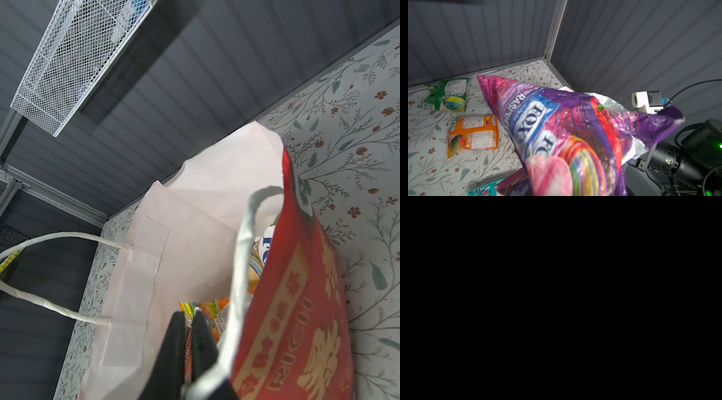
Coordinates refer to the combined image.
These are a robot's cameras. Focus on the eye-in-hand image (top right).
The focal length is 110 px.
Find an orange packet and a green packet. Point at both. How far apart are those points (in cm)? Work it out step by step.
Orange packet: at (473, 134), depth ≈ 38.6 cm
Green packet: at (446, 95), depth ≈ 40.6 cm
Difference in the image plane ≈ 17.4 cm
Depth difference = 40.6 − 38.6 = 2.0 cm
Straight-line distance = √(difference in the image plane² + depth difference²) = √(17.4² + 2.0²) = 17.5 cm
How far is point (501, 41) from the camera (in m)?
0.538
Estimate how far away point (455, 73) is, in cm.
50.4
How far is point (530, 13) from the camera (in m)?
0.531
